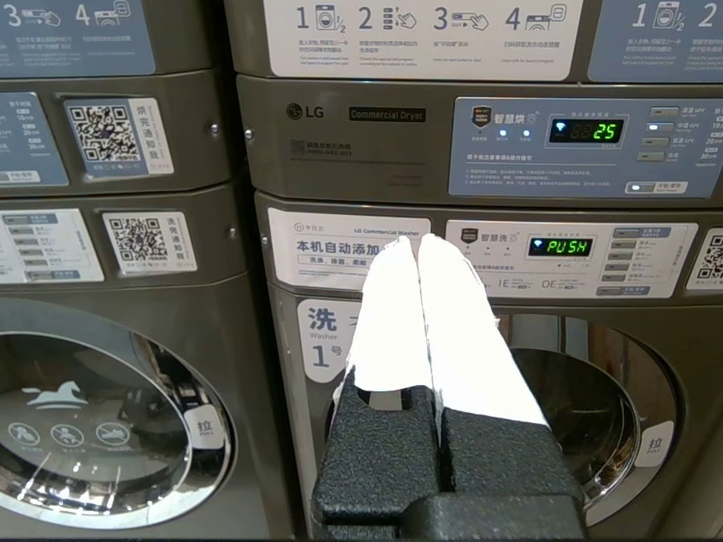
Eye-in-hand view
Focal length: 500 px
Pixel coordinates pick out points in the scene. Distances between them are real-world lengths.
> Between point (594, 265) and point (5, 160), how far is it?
About 675 millimeters.
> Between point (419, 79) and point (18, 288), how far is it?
About 573 millimeters.
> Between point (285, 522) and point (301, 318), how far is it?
About 585 millimeters.
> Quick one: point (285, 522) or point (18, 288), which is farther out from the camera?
Point (285, 522).
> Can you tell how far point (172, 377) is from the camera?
About 772 millimeters.
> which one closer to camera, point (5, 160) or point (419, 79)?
Point (419, 79).
